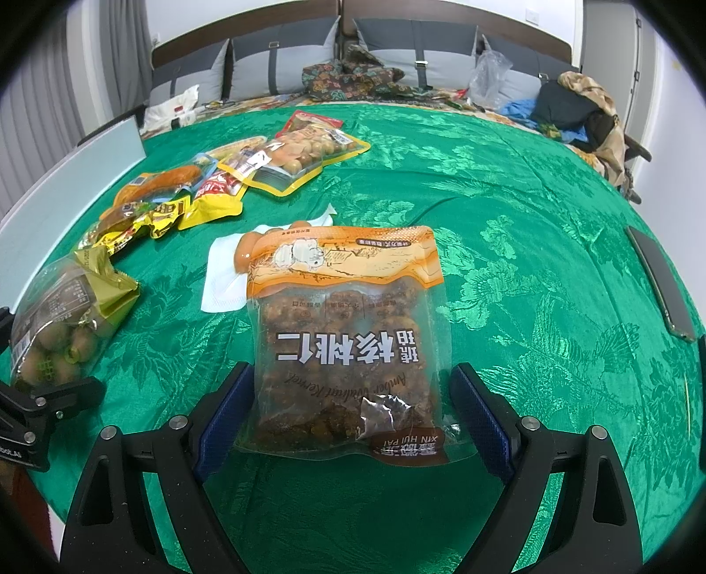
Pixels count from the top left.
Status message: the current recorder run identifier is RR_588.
Checking: how far is the surface at x=497, y=366 from the surface at x=393, y=497?
=> 78 mm
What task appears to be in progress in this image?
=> The gripper appears to be picking up or putting down a packaged snack.
Which has the larger distance to the camera, the orange-topped walnut bag at x=349, y=318 or the surface at x=211, y=120?
=> The surface at x=211, y=120
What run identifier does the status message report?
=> RR_588
how far the orange-topped walnut bag at x=349, y=318 from the surface at x=211, y=120
=> 659 mm
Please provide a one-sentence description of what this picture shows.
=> A robotic gripper is positioned around a bag of walnut kernels on a shiny green patterned cloth, with several other snack packets nearby and grey cushions in the background.
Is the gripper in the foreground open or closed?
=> Open, around a bag.
